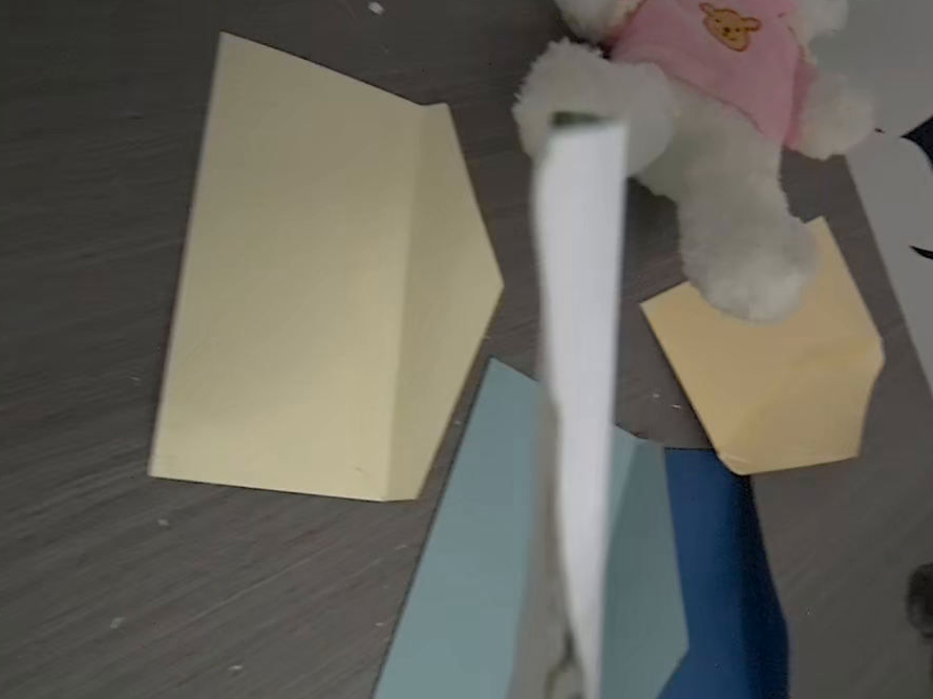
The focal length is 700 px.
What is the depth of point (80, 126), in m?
0.329
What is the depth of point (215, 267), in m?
0.345
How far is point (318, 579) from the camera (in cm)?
34.4
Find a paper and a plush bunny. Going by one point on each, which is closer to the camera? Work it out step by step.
Paper: pixel (341, 274), depth ≈ 37.4 cm
Plush bunny: pixel (713, 85), depth ≈ 42.3 cm
Comparison: 37.4 < 42.3
Closer to the camera: paper
